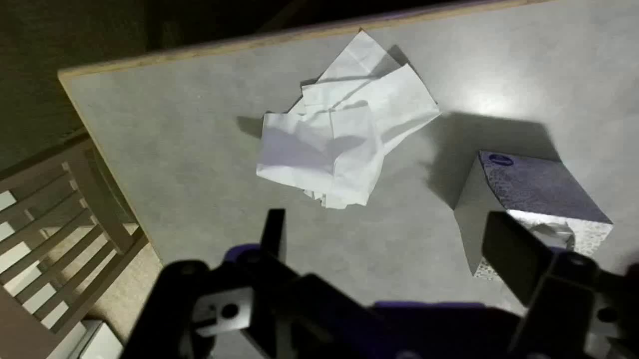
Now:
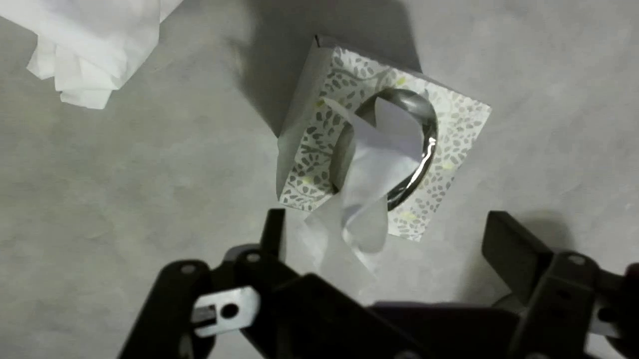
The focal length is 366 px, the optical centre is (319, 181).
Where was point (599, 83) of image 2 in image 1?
out of view
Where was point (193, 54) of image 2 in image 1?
[397, 172]
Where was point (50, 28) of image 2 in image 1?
[335, 192]
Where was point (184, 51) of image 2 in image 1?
[391, 171]
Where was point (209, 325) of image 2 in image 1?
on the gripper
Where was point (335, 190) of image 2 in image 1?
hidden
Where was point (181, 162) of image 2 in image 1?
[389, 228]
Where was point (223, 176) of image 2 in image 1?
[416, 233]
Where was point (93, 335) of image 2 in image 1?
hidden
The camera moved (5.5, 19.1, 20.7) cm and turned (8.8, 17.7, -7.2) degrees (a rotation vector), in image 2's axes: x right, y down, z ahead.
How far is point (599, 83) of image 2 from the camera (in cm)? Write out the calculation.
Match in image 1: out of view, so can't triangulate
Estimated depth ≈ 37.4 cm
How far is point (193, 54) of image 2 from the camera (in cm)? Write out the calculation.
Match in image 1: (397, 172)
Lens distortion: small
With the camera's turn undone = (397, 172) rotated by (-8.8, -17.7, 7.2) degrees = (280, 231)
Parallax in y = 231 - 54 = 177 px
Pixels from centre = 231 - 181 = 50 px
Depth = (focal length × move down - pixels from centre × move ahead) / parallax = (366 × 19.1 - 50 × 20.7) / 177 = (6990.6 - 1035) / 177 = 5955.6 / 177 = 33.6 cm
